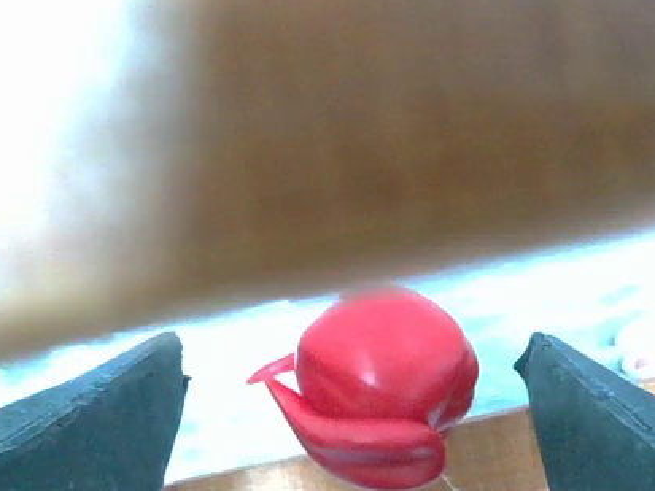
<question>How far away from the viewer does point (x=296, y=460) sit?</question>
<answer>About 14.4 cm</answer>
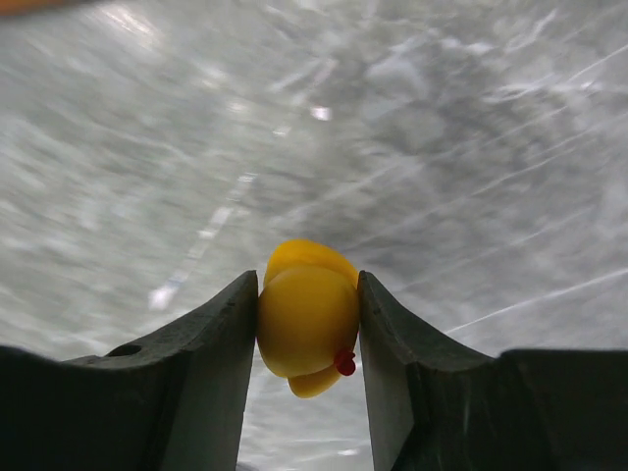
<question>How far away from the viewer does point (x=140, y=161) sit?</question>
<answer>About 18.1 cm</answer>
